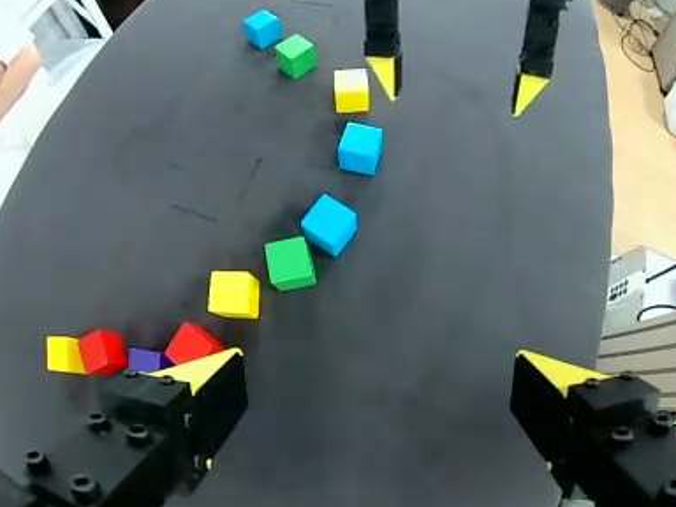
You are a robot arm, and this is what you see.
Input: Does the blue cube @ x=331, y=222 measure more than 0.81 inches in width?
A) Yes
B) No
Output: A)
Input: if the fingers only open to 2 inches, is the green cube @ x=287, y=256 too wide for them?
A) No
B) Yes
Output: A)
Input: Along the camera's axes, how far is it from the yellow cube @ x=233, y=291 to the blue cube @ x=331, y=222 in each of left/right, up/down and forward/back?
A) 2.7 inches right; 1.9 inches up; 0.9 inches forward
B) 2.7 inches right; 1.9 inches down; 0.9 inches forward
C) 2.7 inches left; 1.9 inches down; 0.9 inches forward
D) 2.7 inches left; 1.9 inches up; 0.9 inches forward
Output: A)
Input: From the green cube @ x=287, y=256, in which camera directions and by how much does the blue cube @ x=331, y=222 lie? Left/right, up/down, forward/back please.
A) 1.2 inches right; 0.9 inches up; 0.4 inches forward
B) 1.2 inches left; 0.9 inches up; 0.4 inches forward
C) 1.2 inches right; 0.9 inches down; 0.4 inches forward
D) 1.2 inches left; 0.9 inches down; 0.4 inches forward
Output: A)
